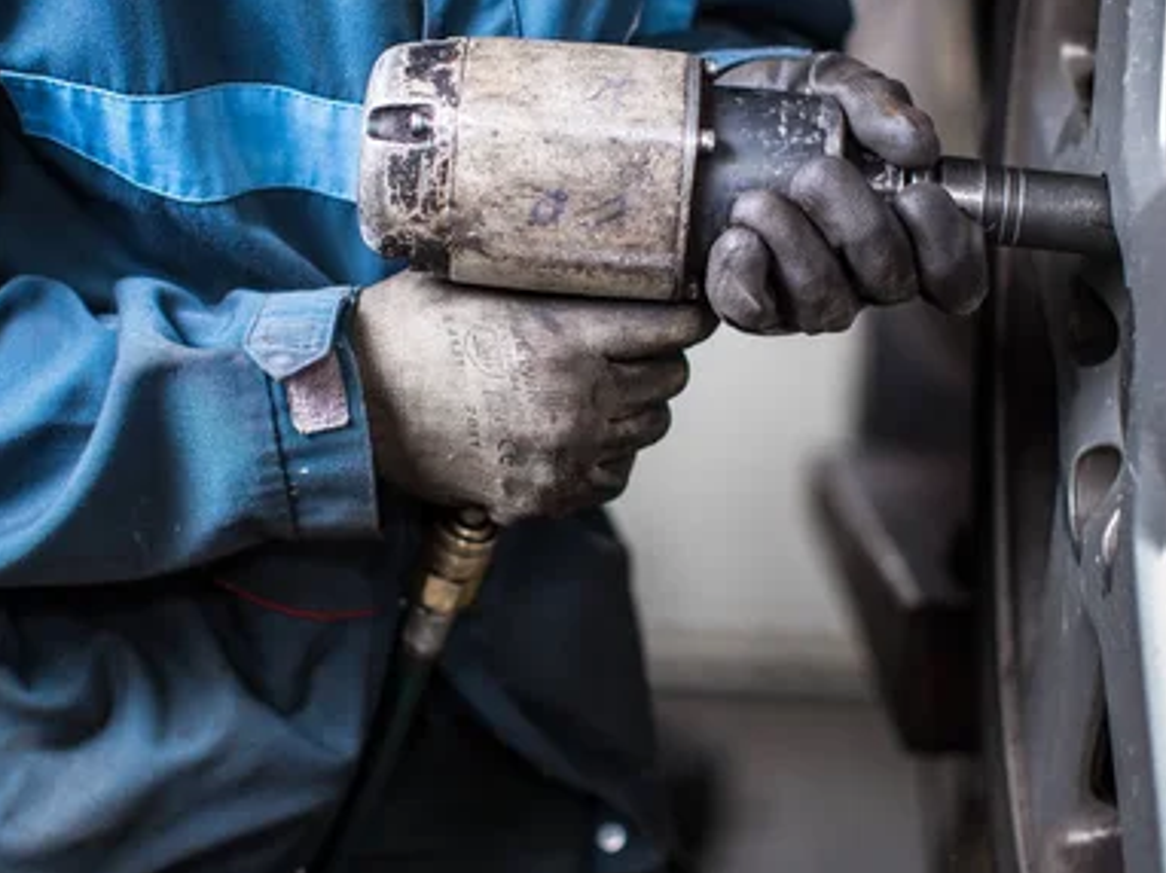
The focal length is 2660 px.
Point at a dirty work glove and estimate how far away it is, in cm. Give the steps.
Position in the image: (517, 392)
Edge pixels: (364, 389), (679, 392)
Span in pixels = sqrt((679 - 364)^2 + (392 - 389)^2) = 315 px
Real span: about 11.1 cm
Distance from the camera = focal length * real span / span in pixels = 2660 * 11.1 / 315 = 93.7 cm
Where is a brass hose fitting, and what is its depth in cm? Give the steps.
Position in the image: (447, 578)
Edge pixels: (416, 654), (477, 508)
Span in pixels = sqrt((477 - 416)^2 + (654 - 508)^2) = 158 px
Real span: about 6.0 cm
Distance from the camera = focal length * real span / span in pixels = 2660 * 6.0 / 158 = 101.0 cm
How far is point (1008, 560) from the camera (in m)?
1.077
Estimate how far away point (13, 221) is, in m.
0.979
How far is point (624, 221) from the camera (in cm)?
87.3
